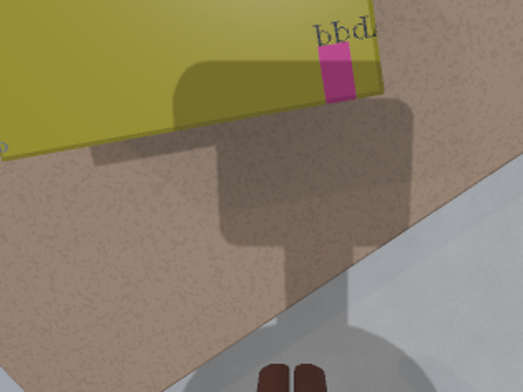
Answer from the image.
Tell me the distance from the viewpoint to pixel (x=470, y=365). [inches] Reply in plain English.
Depth: 7.6 inches.

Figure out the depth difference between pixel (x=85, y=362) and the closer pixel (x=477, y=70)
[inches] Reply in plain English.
Pixel (x=85, y=362) is 1.0 inches farther back.

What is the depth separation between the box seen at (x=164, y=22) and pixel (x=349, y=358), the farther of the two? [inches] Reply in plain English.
4.0 inches behind.

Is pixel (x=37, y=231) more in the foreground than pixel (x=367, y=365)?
yes

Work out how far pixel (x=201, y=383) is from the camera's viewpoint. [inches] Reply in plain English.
It's 7.8 inches away.

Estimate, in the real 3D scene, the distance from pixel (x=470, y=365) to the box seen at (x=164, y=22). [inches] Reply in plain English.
I'd say 5.9 inches.

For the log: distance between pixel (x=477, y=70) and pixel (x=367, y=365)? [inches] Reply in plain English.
It comes to 3.9 inches.

